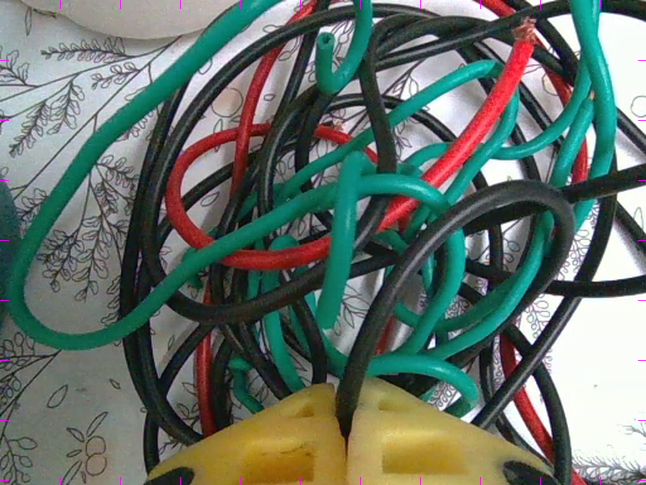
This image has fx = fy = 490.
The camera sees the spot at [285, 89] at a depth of 13 cm.
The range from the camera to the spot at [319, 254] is 8 cm.
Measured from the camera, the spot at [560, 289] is 10 cm away.
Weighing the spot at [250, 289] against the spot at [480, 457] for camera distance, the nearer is the spot at [480, 457].
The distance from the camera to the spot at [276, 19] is 14 cm.
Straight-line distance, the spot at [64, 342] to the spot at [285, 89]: 8 cm.
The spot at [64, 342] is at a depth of 9 cm.
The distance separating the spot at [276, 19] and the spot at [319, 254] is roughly 9 cm.
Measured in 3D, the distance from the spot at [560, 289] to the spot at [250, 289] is 7 cm.
